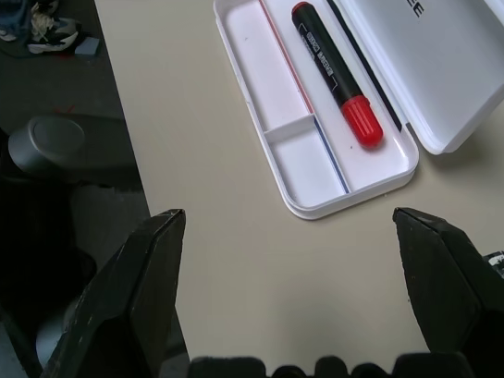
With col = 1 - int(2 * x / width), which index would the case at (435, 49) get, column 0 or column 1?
column 0

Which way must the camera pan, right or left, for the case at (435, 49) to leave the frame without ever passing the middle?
left

